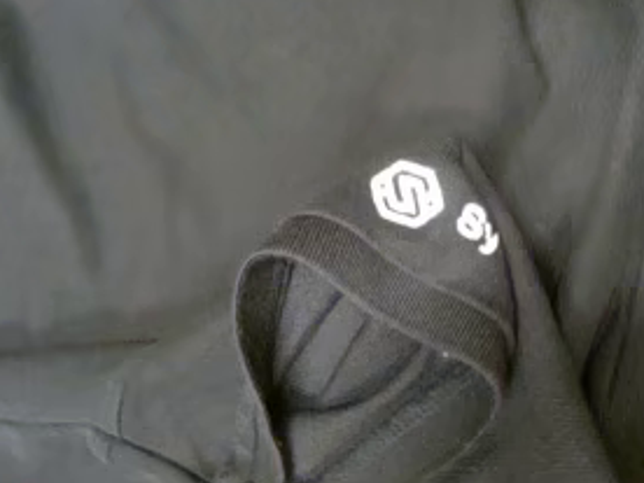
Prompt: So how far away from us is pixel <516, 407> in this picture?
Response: 8.7 in

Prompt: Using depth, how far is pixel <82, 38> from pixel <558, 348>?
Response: 8.1 in

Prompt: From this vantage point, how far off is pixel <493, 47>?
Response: 9.5 in

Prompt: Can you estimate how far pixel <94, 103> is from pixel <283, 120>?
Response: 3.0 in

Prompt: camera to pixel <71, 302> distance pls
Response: 11.6 in

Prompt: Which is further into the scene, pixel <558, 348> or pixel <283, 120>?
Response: pixel <283, 120>

